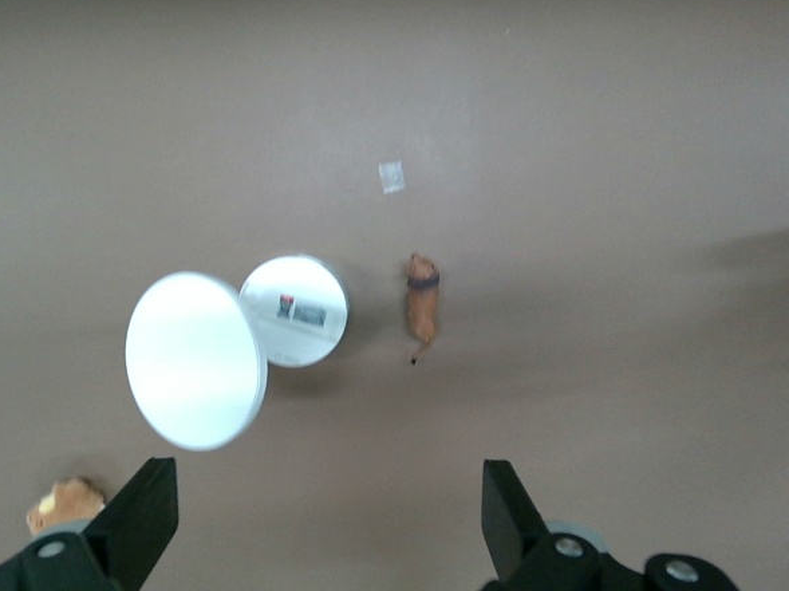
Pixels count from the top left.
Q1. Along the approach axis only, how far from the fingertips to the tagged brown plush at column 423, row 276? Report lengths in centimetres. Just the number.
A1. 34.1

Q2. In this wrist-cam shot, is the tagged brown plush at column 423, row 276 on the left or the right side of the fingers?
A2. right

